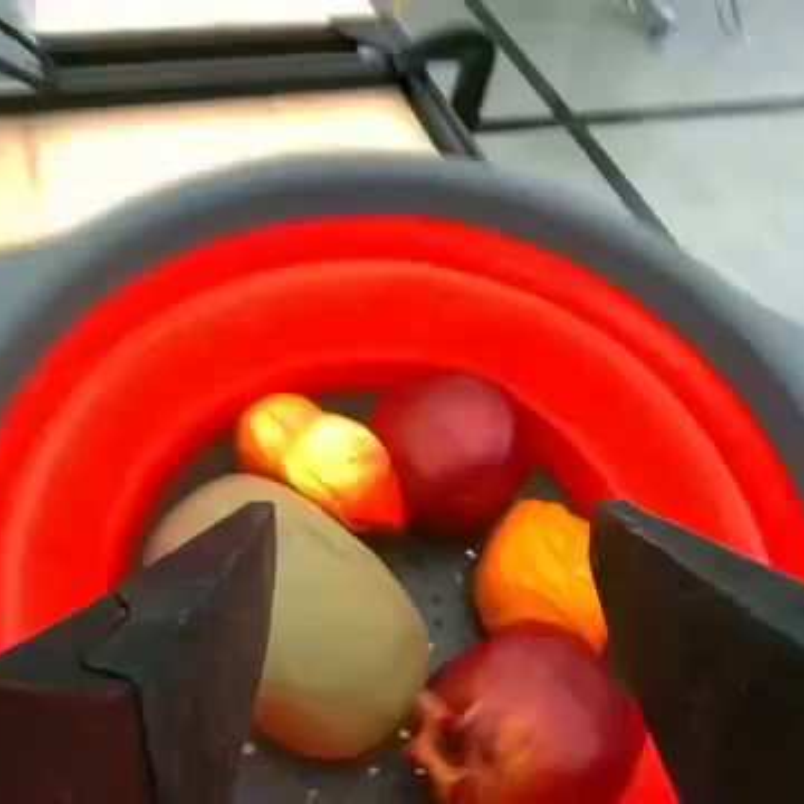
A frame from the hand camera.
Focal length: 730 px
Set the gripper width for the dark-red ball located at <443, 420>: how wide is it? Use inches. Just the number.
1.4
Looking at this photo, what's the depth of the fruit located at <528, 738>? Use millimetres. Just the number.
153
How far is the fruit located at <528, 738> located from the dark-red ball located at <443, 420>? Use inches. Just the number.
3.1
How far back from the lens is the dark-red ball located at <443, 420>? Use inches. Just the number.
7.7
